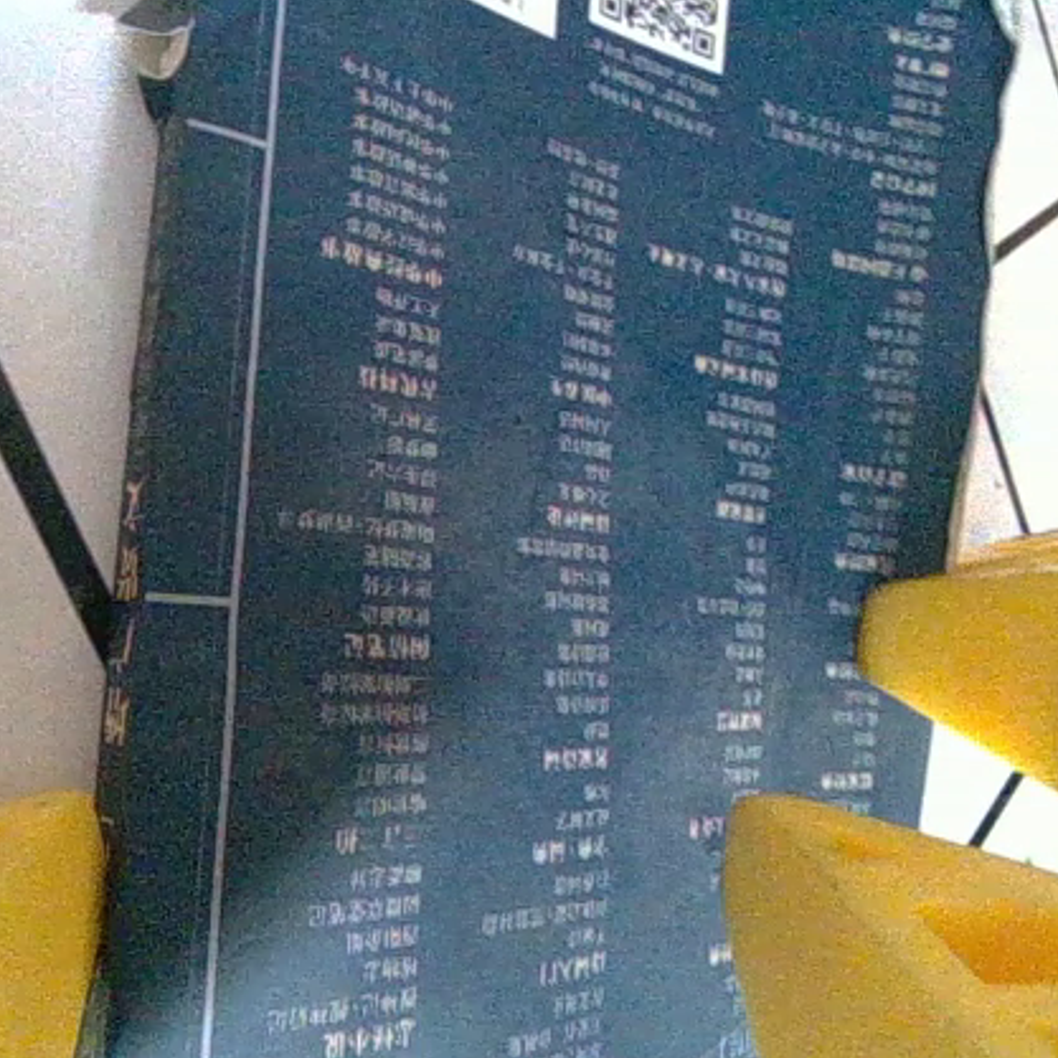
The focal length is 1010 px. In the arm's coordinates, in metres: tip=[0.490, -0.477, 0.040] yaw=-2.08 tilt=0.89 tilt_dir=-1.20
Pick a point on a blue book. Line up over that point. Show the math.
Blue book: at (605, 498)
Spot straight below the gripper: (323, 823)
Offset right in the image ≈ 0.043 m
Offset up in the image ≈ 0.039 m
Image right, in the arm's axes = (cos(yaw), sin(yaw)) = (cos(-2.08), sin(-2.08)) = (-0.487, -0.873)
Image up, in the arm's axes = (-sin(yaw), cos(yaw)) = (0.873, -0.487)
Move = offset right · image right + offset up · image up = 0.043 · (-0.487, -0.873) + 0.039 · (0.873, -0.487) = (0.013, -0.057) m
Goal = tip + move = (0.490, -0.477) + (0.013, -0.057) = (0.503, -0.534) m
Length of the move = √(0.013² + (-0.057)²) = 0.058 m
Lined up before moving (within 0.02 m)? 0.058 ≥ 0.02, so no
